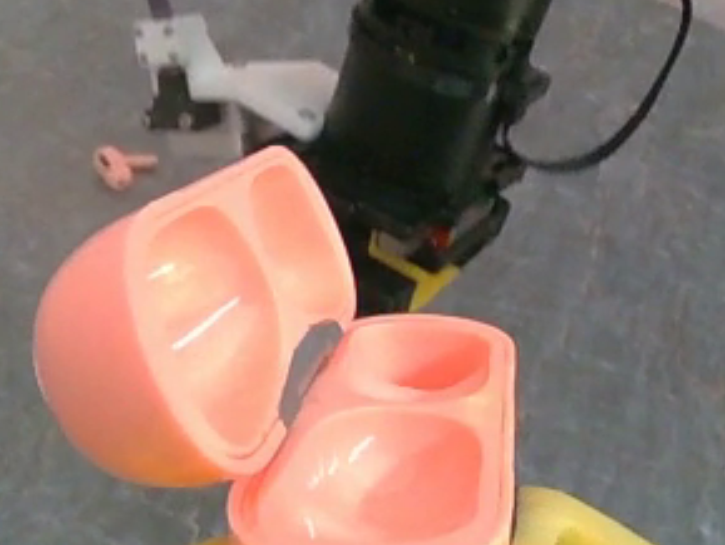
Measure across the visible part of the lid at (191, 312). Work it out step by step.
Actual span ~ 2.1 cm
Endpoints: (141, 212), (267, 464)
Span in the image = sqrt((267 - 141)**2 + (464 - 212)**2) = 282 px
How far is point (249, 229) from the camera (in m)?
0.09
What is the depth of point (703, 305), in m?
0.49
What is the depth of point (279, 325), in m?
0.09
